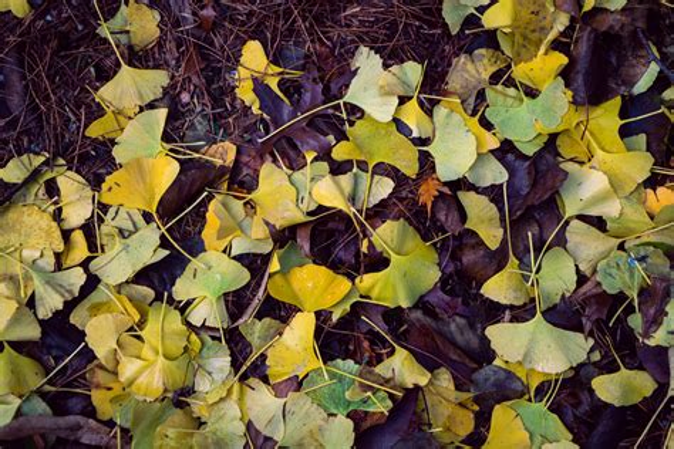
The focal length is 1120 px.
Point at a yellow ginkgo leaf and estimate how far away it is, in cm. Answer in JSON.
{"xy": [309, 287], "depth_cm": 75.9}
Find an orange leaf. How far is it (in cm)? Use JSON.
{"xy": [431, 191], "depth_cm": 77.6}
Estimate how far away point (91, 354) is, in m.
0.788
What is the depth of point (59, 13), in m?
0.817
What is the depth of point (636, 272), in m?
0.758
